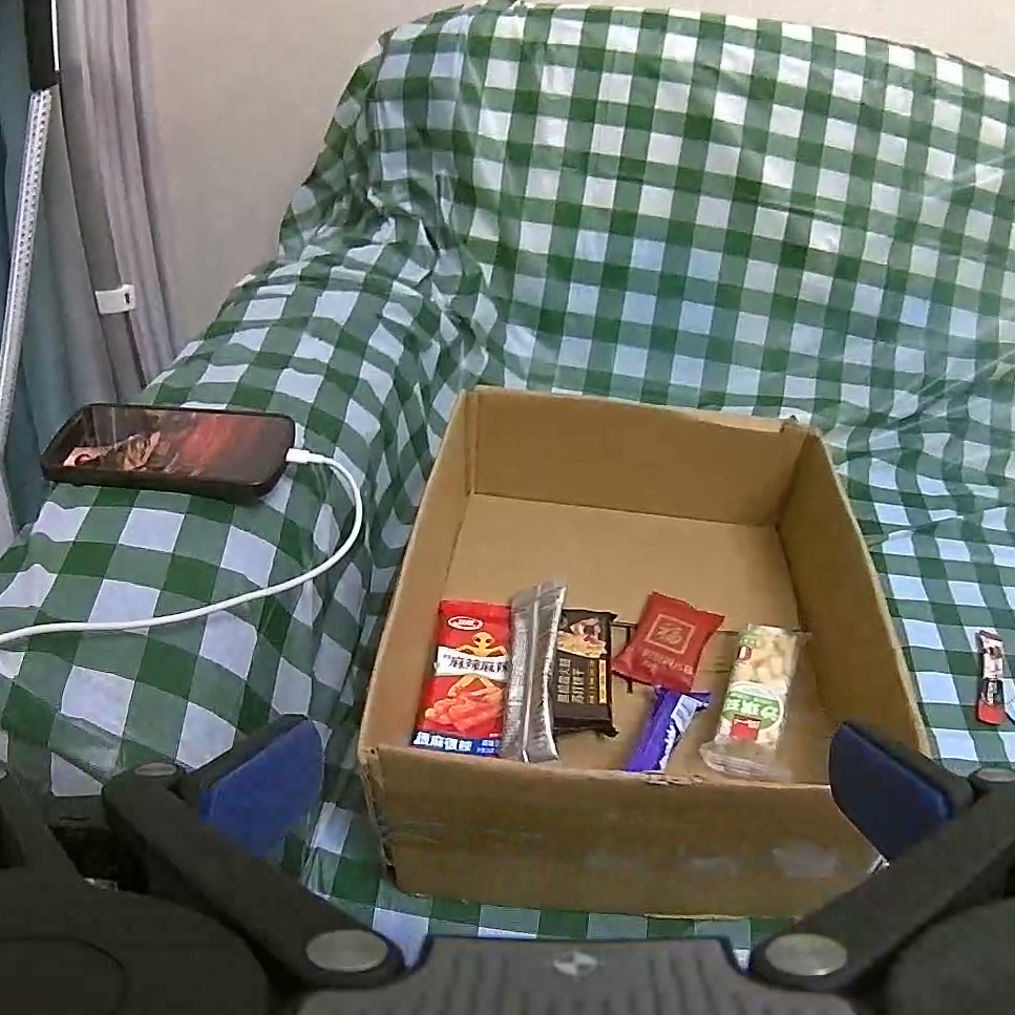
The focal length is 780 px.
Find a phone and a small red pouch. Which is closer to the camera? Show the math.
Phone: pixel (169, 452), depth ≈ 42.1 cm
Small red pouch: pixel (669, 639), depth ≈ 52.5 cm
Comparison: 42.1 < 52.5
Answer: phone
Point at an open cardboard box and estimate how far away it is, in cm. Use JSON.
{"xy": [859, 570], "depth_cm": 47.4}
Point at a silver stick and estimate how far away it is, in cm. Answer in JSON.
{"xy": [533, 674], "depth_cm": 47.0}
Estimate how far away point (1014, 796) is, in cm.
8.6
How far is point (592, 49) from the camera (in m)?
0.69
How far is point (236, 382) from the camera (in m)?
0.50
